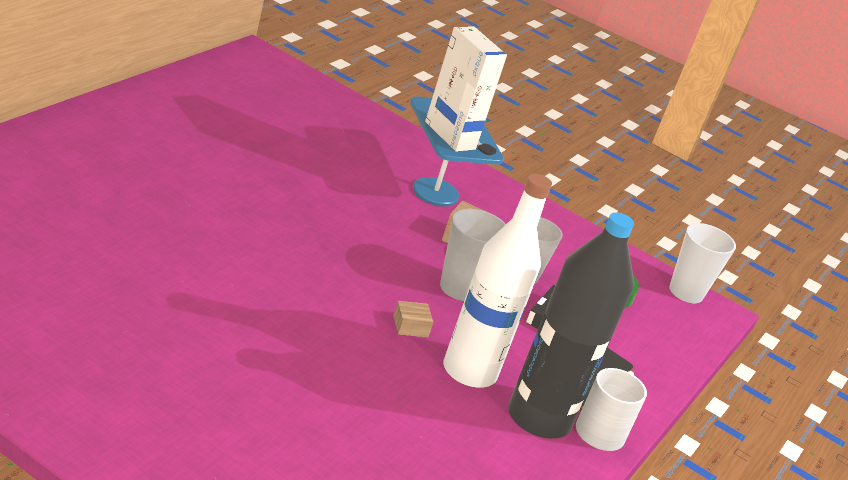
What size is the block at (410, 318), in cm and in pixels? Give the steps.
Physical size: about 5.1 cm
Edges: (394, 317), (432, 321)
Size in pixels = sqrt((432 - 394)^2 + (321 - 317)^2) = 38 px
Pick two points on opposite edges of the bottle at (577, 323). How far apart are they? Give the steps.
Physical size: about 8.7 cm
Edges: (545, 311), (611, 337)
Size in pixels = sqrt((611 - 545)^2 + (337 - 311)^2) = 71 px
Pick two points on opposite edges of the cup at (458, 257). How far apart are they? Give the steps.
Physical size: about 12.7 cm
Edges: (442, 289), (484, 211)
Size in pixels = sqrt((484 - 442)^2 + (289 - 211)^2) = 89 px
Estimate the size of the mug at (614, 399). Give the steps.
Physical size: about 10.7 cm
Edges: (593, 446), (628, 371)
Size in pixels = sqrt((628 - 593)^2 + (446 - 371)^2) = 83 px
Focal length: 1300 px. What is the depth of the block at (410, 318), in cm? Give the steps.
Distance from the camera = focal length * physical size / size in pixels = 1300 * 5.1 / 38 = 174.5 cm
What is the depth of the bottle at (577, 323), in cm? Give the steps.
Distance from the camera = focal length * physical size / size in pixels = 1300 * 8.7 / 71 = 159.3 cm
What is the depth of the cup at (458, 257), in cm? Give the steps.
Distance from the camera = focal length * physical size / size in pixels = 1300 * 12.7 / 89 = 185.5 cm
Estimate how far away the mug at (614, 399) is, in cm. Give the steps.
Distance from the camera = focal length * physical size / size in pixels = 1300 * 10.7 / 83 = 167.6 cm
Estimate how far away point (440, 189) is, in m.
2.087
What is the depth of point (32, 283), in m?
1.640
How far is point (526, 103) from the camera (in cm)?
397.3
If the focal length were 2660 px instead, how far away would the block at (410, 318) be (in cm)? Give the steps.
Distance from the camera = focal length * physical size / size in pixels = 2660 * 5.1 / 38 = 357.0 cm
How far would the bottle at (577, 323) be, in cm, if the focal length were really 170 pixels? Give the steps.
Distance from the camera = focal length * physical size / size in pixels = 170 * 8.7 / 71 = 20.8 cm
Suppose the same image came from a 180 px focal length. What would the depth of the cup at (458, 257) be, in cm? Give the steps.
Distance from the camera = focal length * physical size / size in pixels = 180 * 12.7 / 89 = 25.7 cm
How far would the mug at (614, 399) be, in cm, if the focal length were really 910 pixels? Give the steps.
Distance from the camera = focal length * physical size / size in pixels = 910 * 10.7 / 83 = 117.3 cm
